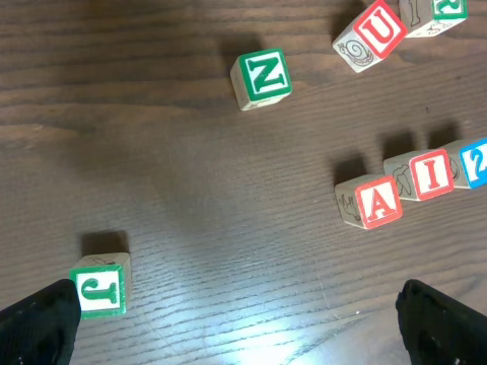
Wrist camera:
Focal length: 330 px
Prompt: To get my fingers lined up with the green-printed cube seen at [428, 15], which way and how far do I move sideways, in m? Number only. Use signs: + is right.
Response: 0.133

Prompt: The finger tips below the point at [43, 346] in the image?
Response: no

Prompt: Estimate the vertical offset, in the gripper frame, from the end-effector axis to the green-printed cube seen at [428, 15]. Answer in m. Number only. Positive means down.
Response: -0.077

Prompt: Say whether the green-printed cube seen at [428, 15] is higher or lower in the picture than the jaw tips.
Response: higher

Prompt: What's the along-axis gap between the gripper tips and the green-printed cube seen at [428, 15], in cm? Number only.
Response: 18.3

